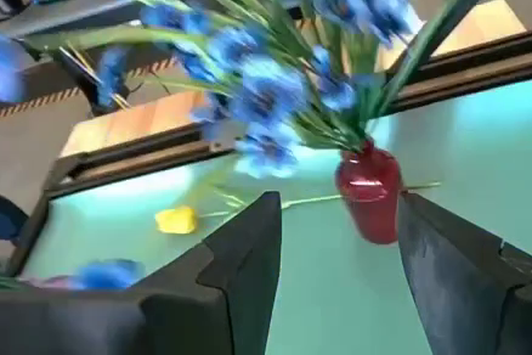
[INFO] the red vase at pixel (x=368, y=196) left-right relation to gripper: right
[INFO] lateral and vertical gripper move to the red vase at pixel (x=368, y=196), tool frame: 43 mm to the right, 102 mm down
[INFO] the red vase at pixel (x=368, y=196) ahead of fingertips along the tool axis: 199 mm
